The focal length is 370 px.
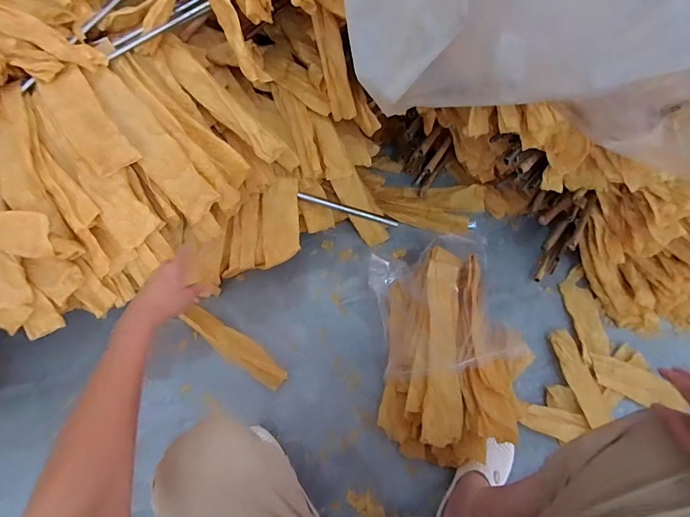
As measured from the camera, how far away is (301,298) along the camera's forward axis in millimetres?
931

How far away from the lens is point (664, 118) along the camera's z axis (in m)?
0.572

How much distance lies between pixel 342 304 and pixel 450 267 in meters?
0.271

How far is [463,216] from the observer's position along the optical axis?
40.36 inches

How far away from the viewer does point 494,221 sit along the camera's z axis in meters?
1.033

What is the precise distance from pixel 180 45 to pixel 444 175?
0.747 metres

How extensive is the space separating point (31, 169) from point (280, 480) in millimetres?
617

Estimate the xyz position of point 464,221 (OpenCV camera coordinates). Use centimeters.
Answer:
(32.7, -10.2, 101.5)

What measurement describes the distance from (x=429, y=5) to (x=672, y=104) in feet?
1.309

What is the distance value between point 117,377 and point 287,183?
564 mm

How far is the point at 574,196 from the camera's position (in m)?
0.835

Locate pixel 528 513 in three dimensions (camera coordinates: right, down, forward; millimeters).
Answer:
(272, 378, 550)

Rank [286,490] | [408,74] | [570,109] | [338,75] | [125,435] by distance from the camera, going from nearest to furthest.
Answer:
[125,435], [286,490], [408,74], [570,109], [338,75]

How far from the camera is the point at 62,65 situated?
2.058ft

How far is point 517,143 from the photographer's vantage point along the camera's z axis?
73.2 cm

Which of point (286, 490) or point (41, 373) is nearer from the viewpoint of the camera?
point (286, 490)

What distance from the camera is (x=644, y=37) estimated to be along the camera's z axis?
48.8 centimetres

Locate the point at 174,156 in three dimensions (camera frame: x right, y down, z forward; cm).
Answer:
(-29.7, -17.7, 64.6)

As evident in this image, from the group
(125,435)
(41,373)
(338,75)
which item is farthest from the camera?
(41,373)

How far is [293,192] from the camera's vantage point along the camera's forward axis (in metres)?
0.827

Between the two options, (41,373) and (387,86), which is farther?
(41,373)

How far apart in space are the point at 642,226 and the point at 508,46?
52.3cm

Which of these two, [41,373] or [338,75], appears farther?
[41,373]
